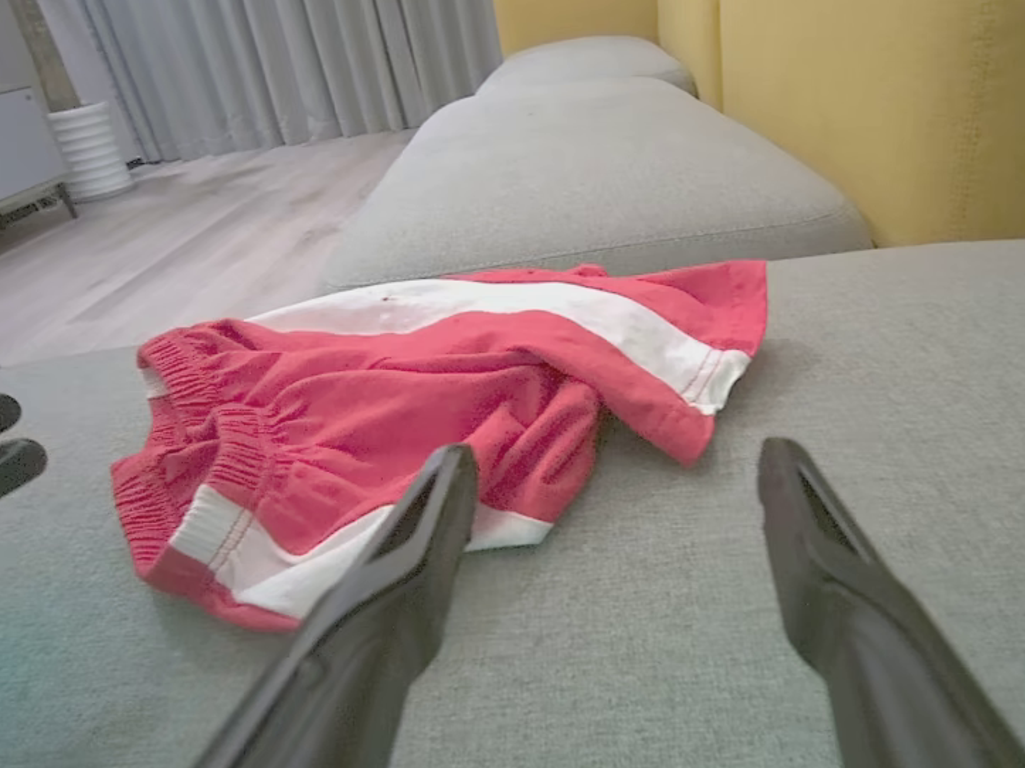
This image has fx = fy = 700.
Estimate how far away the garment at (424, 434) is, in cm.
27.7
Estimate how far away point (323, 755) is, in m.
0.06
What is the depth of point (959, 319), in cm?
37.0
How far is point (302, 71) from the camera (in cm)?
341.8
